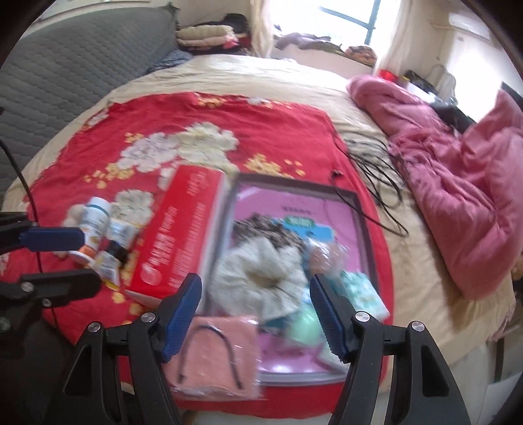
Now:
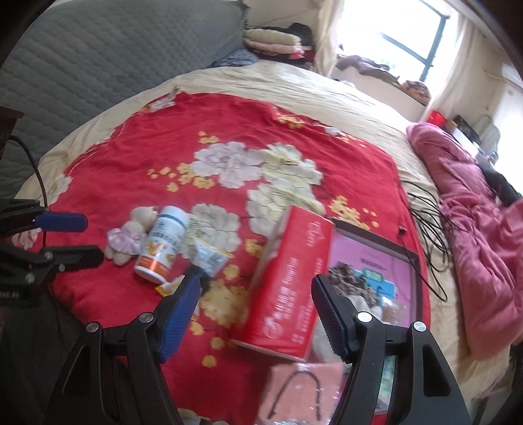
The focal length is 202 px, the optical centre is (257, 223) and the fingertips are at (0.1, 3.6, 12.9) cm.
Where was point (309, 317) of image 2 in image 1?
[188, 261]
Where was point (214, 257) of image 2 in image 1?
[125, 229]
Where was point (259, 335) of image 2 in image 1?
[139, 282]
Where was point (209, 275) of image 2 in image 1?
[122, 247]
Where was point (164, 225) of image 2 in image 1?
[88, 213]
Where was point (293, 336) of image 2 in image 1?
[170, 281]
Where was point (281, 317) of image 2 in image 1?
[158, 262]
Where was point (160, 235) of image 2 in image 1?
[84, 221]
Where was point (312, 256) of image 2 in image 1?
[193, 203]
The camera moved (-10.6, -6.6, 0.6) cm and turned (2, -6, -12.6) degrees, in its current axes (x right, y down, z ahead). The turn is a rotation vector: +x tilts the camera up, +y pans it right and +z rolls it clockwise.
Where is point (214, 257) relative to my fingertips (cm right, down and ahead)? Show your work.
Same point in image 1: (125, 229)
Lens distortion: too large to triangulate
Depth: about 25.8 cm
Right of the camera: about -5.7 cm
Down from the camera: about 4.4 cm
Offset = (right, down, depth) - fingertips = (-5.7, 4.4, 25.8) - (0.1, 3.6, 12.9) = (-5.8, 0.8, 12.9) cm
If I closed now, would that point be between the fingertips? no
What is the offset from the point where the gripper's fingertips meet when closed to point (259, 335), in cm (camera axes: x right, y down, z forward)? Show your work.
Same point in image 1: (139, 282)
Lens distortion: too large to triangulate
Depth: about 16.6 cm
Right of the camera: about 0.2 cm
Down from the camera: about 10.3 cm
Offset = (right, down, depth) - fingertips = (0.2, 10.3, 16.6) - (0.1, 3.6, 12.9) = (0.1, 6.7, 3.7) cm
If I closed now, would that point be between the fingertips? no
